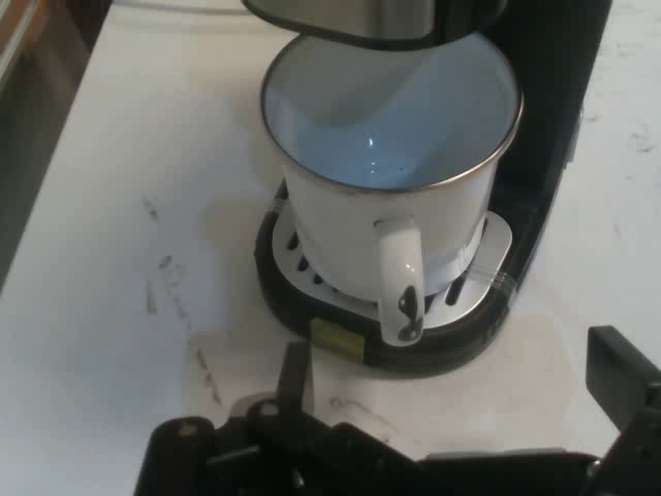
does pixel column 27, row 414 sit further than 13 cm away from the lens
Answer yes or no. yes
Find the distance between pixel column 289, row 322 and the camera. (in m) about 0.266 m
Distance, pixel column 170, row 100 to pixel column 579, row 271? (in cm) about 23.9 cm
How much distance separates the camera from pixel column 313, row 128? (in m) about 0.220 m
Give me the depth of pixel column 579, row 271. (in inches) about 11.1 in
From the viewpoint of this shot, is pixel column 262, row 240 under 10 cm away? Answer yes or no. no
